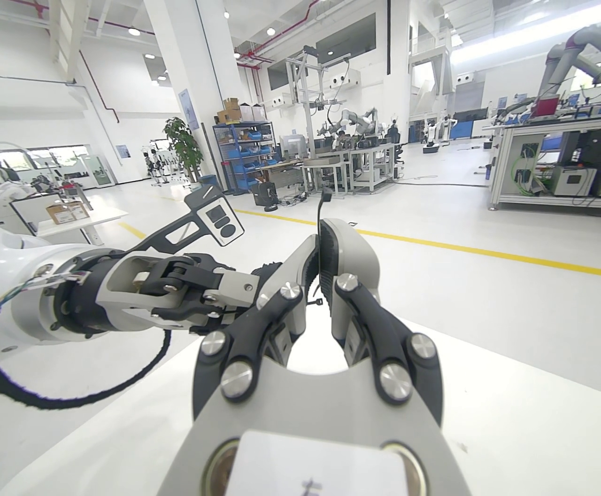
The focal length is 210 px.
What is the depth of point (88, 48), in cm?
501.1
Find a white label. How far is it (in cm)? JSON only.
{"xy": [272, 464], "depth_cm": 4.5}
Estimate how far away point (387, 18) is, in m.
5.283
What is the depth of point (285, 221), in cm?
315.9
